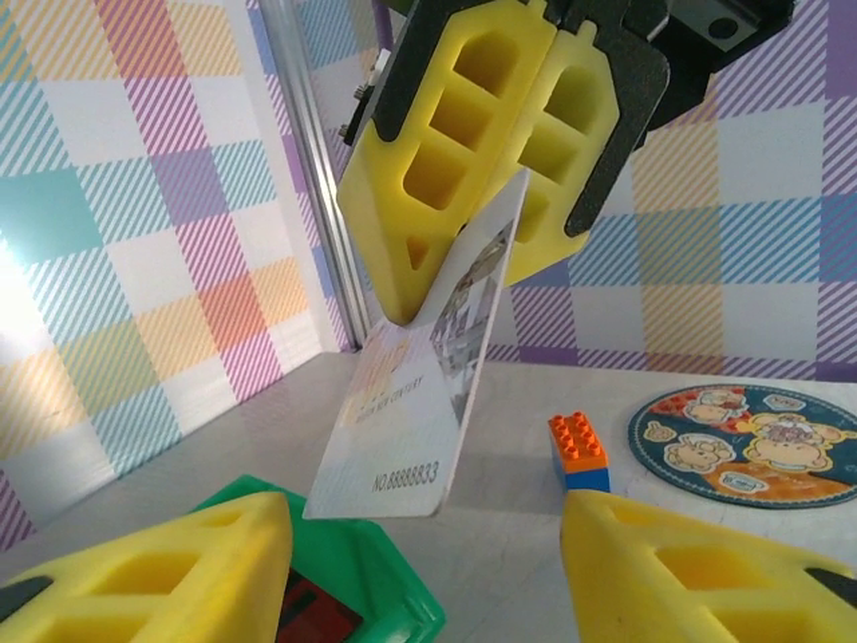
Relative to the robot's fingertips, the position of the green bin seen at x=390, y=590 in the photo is lower.
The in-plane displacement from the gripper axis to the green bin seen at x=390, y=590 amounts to 0.7 inches left and 8.1 inches down.
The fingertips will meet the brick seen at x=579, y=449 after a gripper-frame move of 4.6 inches right, 7.3 inches down and 9.6 inches forward.
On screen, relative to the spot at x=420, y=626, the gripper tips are higher.
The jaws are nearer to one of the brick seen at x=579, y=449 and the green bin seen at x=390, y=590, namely the green bin.
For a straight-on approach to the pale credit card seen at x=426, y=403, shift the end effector 0.0 inches right and 1.1 inches up.
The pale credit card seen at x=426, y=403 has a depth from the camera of 3.0 inches.
